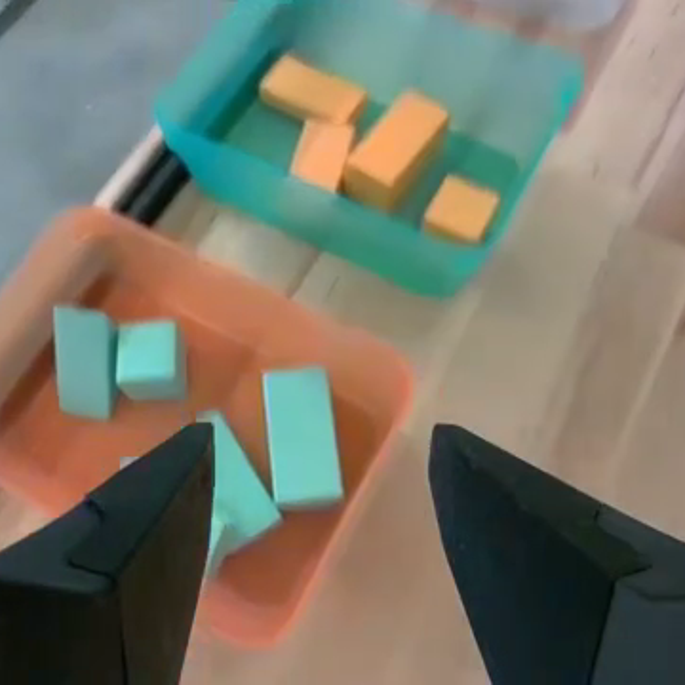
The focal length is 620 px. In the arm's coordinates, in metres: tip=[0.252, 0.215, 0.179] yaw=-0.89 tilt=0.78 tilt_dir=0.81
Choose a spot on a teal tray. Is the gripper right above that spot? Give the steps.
Teal tray: at (436, 263)
Going straight down, the gripper lands at: (354, 560)
Error right in the picture ≈ 0.046 m
Error up in the picture ≈ 0.126 m
Picture right, in the arm's axes = (cos(yaw), sin(yaw)) = (cos(-0.89), sin(-0.89)) = (0.629, -0.777)
Picture up, in the arm's axes = (-sin(yaw), cos(yaw)) = (0.777, 0.629)
Move = error right × picture right + error up × picture up = 0.046 × (0.629, -0.777) + 0.126 × (0.777, 0.629) = (0.127, 0.044) m
Goal = tip + move = (0.252, 0.215) + (0.127, 0.044) = (0.379, 0.259) m
Length of the move = √(0.127² + 0.044²) = 0.134 m
Lined up (within 0.02 m)? 0.134 ≥ 0.02, so no
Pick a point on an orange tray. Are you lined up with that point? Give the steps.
Orange tray: at (8, 408)
Going straight down, the gripper lands at: (354, 560)
Error right in the picture ≈ -0.172 m
Error up in the picture ≈ 0.076 m
Picture right, in the arm's axes = (cos(yaw), sin(yaw)) = (cos(-0.89), sin(-0.89)) = (0.629, -0.777)
Picture up, in the arm's axes = (-sin(yaw), cos(yaw)) = (0.777, 0.629)
Move = error right × picture right + error up × picture up = -0.172 × (0.629, -0.777) + 0.076 × (0.777, 0.629) = (-0.049, 0.181) m
Goal = tip + move = (0.252, 0.215) + (-0.049, 0.181) = (0.203, 0.396) m
Length of the move = √((-0.049)² + 0.181²) = 0.188 m
Lined up (within 0.02 m)? 0.188 ≥ 0.02, so no
